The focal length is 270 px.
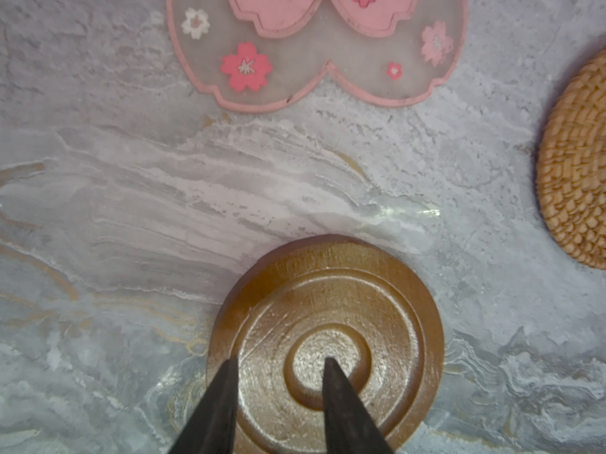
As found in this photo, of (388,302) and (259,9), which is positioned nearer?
(259,9)

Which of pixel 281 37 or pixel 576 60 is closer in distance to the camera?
pixel 281 37

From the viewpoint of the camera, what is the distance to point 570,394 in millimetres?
172

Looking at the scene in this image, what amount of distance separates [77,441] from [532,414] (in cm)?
23.6

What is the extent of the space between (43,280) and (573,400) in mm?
279

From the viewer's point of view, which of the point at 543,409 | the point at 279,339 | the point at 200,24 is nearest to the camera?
the point at 200,24

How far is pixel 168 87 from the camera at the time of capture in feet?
0.33

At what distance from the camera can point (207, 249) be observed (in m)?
0.11

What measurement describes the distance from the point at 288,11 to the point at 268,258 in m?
0.09

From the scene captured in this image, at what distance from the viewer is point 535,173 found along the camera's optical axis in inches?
5.57

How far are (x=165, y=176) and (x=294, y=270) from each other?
6.3 cm

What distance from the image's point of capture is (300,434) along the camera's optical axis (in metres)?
0.13

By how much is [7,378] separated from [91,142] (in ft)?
0.33

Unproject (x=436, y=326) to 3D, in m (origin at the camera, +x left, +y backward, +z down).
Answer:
(-0.061, -0.133, 0.042)

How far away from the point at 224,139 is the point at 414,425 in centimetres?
15.4

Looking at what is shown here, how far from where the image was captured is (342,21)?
4.24 inches

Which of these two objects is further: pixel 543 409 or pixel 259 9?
pixel 543 409

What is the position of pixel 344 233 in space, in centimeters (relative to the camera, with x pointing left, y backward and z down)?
(-1.8, -12.7, 0.3)

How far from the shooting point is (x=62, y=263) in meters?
0.10

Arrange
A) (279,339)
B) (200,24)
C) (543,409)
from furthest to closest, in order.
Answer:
(543,409)
(279,339)
(200,24)

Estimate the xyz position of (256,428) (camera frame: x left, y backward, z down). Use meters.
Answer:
(0.021, -0.124, 0.085)

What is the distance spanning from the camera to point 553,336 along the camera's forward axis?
162 mm

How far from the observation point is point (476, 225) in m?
0.14
